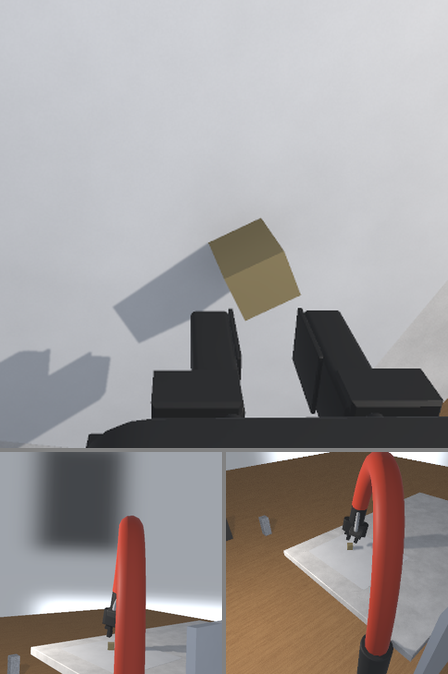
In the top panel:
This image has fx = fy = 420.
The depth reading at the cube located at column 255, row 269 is 16.5 centimetres.
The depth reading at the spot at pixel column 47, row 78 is 13.2 centimetres.
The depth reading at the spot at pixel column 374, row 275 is 22.2 centimetres.
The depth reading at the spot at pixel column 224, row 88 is 15.1 centimetres.
